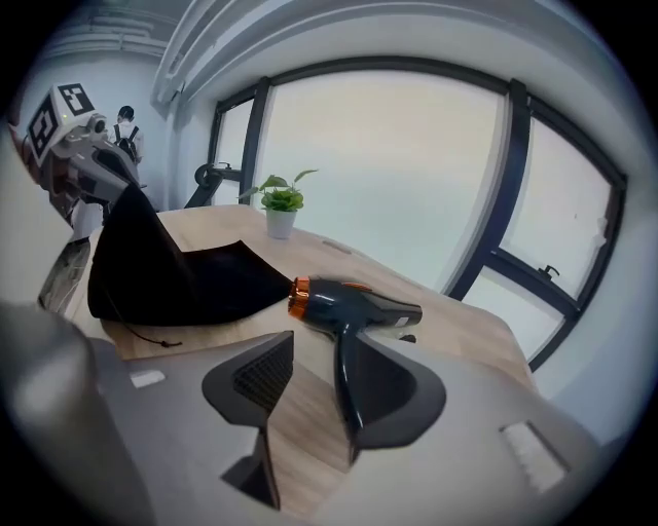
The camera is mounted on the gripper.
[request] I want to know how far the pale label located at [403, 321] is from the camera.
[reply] 23.0 centimetres.
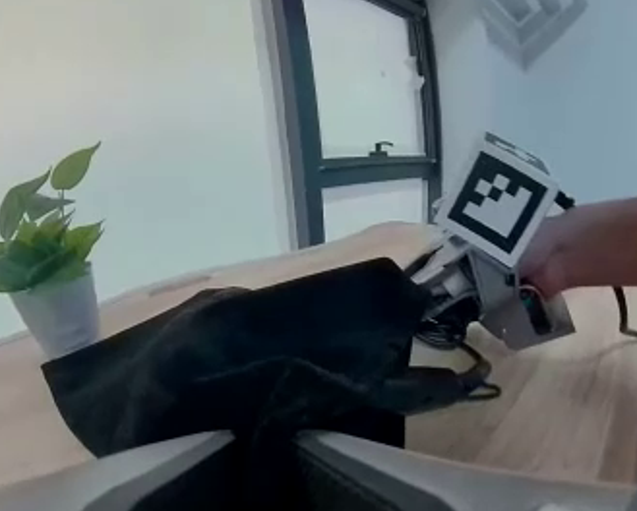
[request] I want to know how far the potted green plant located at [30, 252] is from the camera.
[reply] 21.4 centimetres.
